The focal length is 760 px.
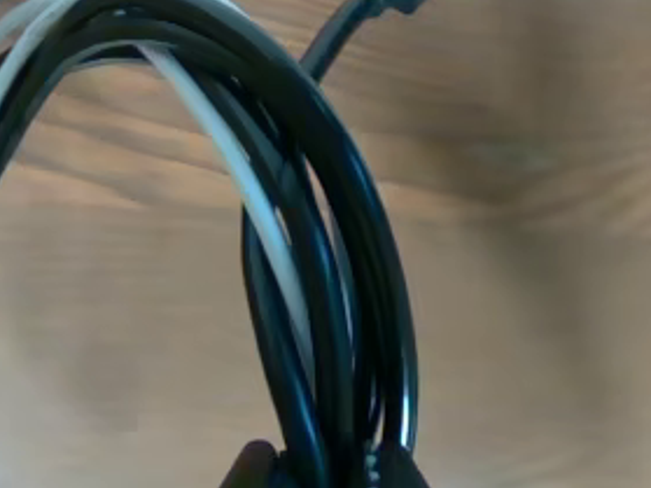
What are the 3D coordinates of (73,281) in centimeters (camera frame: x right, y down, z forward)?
(-9.9, 1.4, 29.8)

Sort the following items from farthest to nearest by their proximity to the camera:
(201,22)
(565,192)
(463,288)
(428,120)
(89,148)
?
(565,192) > (463,288) > (428,120) > (89,148) > (201,22)

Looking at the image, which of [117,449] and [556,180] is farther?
[556,180]

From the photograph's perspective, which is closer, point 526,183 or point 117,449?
point 117,449

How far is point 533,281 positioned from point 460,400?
9.6cm

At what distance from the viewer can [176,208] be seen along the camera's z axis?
0.324 metres

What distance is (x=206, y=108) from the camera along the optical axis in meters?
0.108

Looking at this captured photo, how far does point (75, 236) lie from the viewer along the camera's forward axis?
0.976ft

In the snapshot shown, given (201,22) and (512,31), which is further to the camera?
(512,31)

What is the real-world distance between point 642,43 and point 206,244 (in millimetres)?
403

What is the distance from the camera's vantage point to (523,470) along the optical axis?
0.495 meters

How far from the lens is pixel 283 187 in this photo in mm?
105

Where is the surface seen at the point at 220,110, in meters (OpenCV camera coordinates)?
(-0.015, -0.019, 0.108)

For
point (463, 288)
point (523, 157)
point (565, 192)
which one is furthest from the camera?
point (565, 192)

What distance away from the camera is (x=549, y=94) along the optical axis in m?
0.492

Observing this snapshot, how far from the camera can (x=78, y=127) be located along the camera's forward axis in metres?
0.294

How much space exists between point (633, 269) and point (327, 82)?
322 mm

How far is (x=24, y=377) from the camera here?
0.288 m

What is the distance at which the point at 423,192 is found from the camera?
1.380 ft

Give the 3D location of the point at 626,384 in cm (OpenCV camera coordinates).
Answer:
(22.7, 10.5, 57.3)

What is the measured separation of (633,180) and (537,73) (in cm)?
14.1

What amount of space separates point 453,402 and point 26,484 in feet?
0.803

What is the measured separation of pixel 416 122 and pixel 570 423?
0.254 meters
